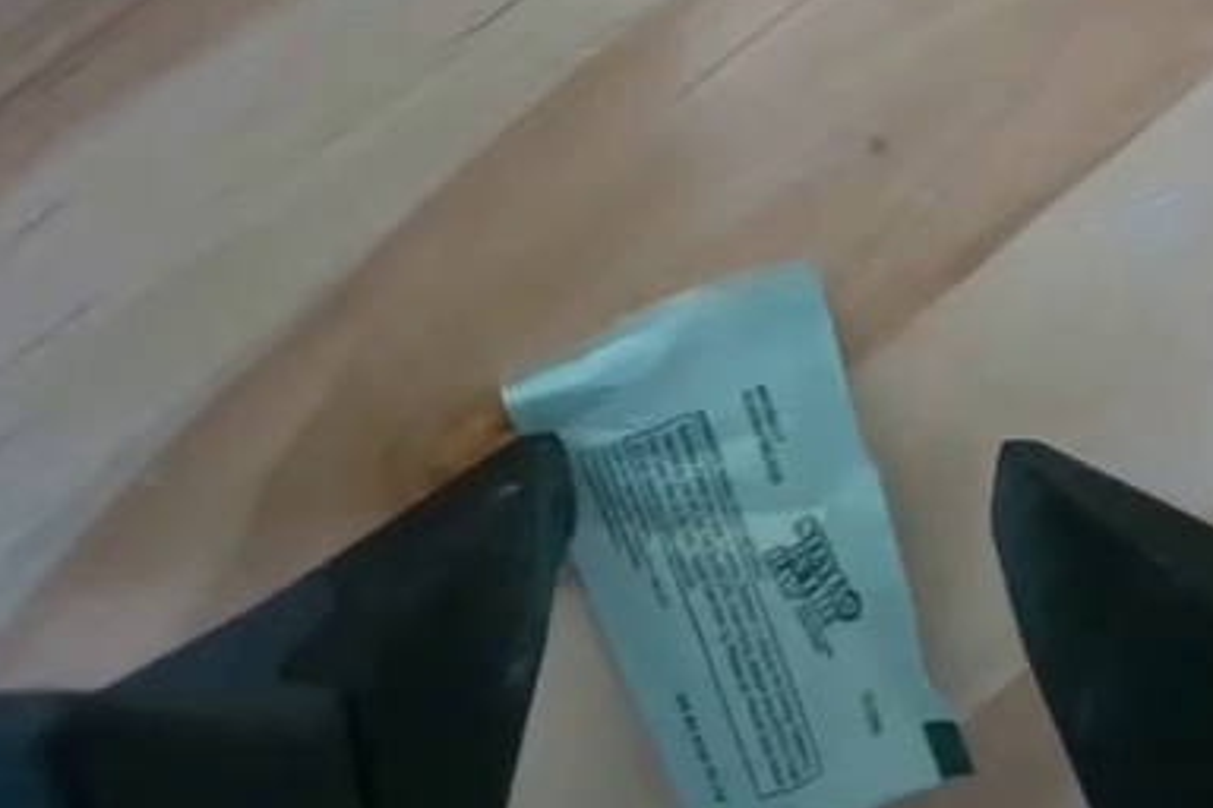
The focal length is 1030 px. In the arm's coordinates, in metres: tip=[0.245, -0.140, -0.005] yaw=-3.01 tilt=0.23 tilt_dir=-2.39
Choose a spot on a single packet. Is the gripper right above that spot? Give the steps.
Single packet: at (740, 566)
Going straight down, the gripper lands at: (779, 484)
Gap right in the image: about -0.006 m
Gap up in the image: about -0.006 m
Image right, in the arm's axes = (cos(yaw), sin(yaw)) = (cos(-3.01), sin(-3.01)) = (-0.991, -0.131)
Image up, in the arm's axes = (-sin(yaw), cos(yaw)) = (0.131, -0.991)
Move = gap right * image right + gap up * image up = -0.006 * (-0.991, -0.131) + (-0.006) * (0.131, -0.991) = (0.005, 0.007) m
Target = tip + move = (0.245, -0.140) + (0.005, 0.007) = (0.250, -0.133) m
Length of the move = sqrt(0.005^2 + 0.007^2) = 0.009 m
Lined up (within 0.02 m)? 0.009 < 0.02, so yes
